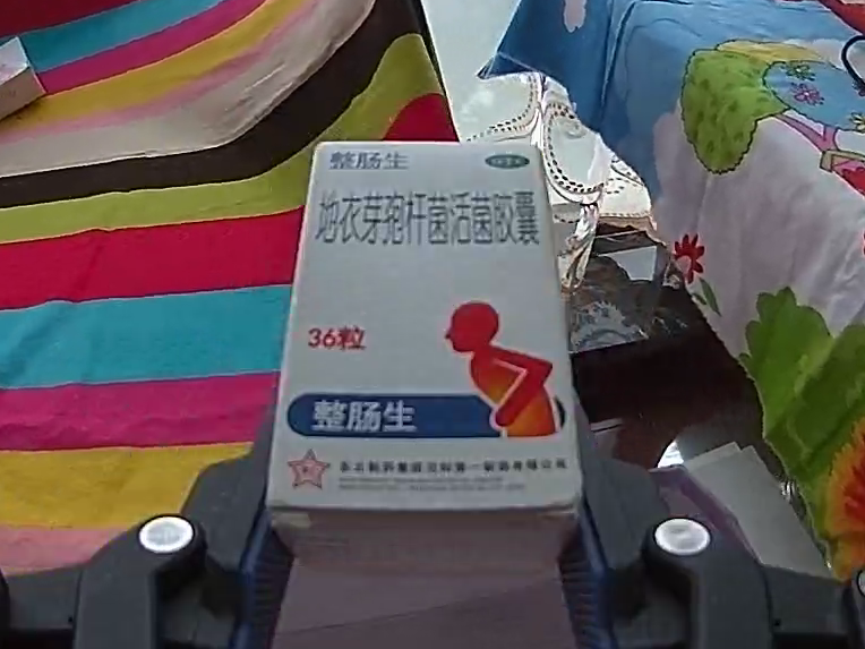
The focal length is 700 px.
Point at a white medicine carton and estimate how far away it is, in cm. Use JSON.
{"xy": [426, 434], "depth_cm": 8.5}
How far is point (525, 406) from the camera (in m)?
0.087
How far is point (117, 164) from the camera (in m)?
0.488
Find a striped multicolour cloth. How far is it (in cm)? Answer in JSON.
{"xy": [92, 341], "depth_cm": 35.4}
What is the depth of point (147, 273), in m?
0.398
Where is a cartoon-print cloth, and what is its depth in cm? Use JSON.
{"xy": [702, 70], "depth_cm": 39.9}
